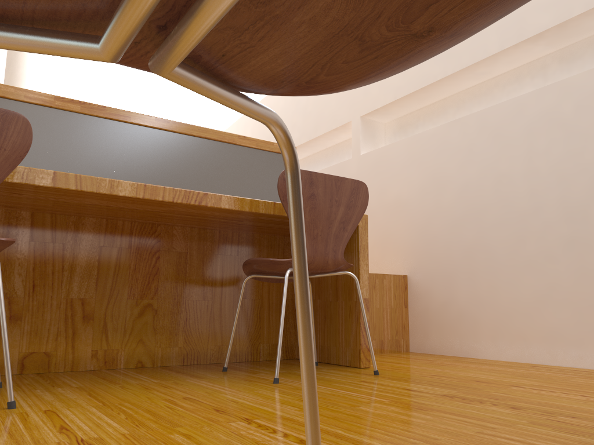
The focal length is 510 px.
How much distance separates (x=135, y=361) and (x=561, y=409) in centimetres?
144

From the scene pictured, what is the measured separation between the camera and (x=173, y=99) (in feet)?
22.7

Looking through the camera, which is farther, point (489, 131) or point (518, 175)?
point (489, 131)

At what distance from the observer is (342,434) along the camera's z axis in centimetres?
93

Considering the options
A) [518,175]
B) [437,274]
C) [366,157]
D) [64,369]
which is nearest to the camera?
[64,369]

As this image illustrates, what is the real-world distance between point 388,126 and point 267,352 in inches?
72.8

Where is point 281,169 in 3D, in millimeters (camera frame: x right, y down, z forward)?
(-75, -258, 2500)

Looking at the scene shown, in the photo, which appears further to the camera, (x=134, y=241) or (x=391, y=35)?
(x=134, y=241)

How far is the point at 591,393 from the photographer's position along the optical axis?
1.41 metres

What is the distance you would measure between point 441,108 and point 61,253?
2.24m

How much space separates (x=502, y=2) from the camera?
0.82ft

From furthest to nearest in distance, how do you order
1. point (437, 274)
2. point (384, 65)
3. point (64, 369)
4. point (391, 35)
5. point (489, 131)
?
point (437, 274)
point (489, 131)
point (64, 369)
point (384, 65)
point (391, 35)

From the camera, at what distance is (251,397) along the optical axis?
4.28ft

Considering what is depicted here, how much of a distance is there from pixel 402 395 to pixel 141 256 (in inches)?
45.4

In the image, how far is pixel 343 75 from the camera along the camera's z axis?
308 millimetres

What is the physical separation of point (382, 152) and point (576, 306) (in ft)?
4.73

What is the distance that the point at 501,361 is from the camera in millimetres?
2305

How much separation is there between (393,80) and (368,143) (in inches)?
17.2

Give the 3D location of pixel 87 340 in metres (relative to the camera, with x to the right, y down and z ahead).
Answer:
(-0.76, 0.43, 1.87)

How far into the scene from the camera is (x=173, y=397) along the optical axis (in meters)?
1.31

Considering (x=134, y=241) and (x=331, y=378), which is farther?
(x=134, y=241)

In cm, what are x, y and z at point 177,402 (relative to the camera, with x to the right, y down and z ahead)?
(-29, 43, 122)

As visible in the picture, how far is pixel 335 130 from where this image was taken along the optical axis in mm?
3615
